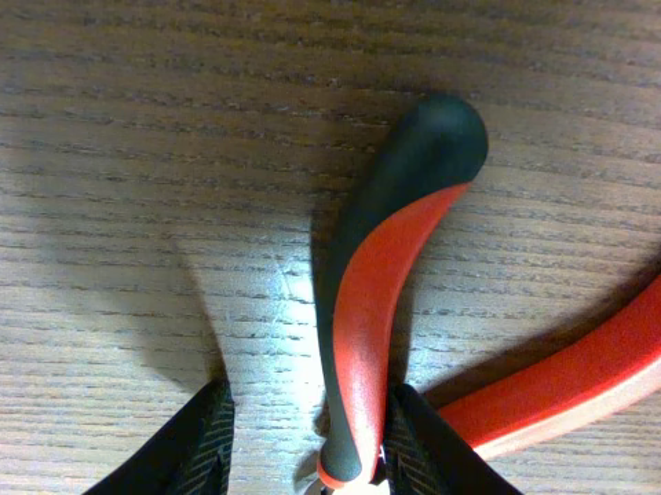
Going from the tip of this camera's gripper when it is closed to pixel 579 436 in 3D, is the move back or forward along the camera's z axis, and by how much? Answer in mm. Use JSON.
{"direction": "forward", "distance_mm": 19}

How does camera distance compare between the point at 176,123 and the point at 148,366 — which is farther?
the point at 148,366

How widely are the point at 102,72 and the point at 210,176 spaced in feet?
0.067

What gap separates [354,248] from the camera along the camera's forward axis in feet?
0.233

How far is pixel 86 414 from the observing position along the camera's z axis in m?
0.095

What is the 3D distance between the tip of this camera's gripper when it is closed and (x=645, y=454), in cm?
9.4

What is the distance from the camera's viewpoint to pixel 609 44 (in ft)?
0.211

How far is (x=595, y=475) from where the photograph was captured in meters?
0.124

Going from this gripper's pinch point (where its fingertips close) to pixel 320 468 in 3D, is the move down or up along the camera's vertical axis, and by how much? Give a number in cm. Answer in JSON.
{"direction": "down", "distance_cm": 1.8}

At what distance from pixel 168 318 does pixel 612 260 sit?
0.083 meters

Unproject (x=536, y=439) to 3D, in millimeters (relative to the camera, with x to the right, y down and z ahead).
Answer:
(42, 39, 92)

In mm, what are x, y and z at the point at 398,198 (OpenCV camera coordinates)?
(10, -7, 67)

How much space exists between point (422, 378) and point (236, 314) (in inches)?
1.68

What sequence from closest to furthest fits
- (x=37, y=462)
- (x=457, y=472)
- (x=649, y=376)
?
(x=457, y=472) → (x=649, y=376) → (x=37, y=462)

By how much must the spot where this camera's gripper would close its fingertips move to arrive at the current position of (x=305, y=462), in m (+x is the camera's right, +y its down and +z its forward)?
(-0.001, 0.019, 0.015)

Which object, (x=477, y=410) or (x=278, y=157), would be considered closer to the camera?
(x=278, y=157)

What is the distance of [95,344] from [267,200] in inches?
1.81

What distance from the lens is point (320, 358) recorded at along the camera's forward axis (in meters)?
0.086

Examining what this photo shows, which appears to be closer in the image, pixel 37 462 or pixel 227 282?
pixel 227 282

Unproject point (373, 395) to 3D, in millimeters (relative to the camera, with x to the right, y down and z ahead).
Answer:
(8, 28, 85)

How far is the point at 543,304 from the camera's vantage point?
0.089 meters

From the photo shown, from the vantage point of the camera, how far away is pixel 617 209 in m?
0.079

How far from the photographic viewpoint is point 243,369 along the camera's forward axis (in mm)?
91

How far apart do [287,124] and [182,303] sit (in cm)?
3.8

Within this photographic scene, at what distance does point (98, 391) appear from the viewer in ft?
0.299

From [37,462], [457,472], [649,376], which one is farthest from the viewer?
[37,462]

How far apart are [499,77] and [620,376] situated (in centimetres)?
5.7
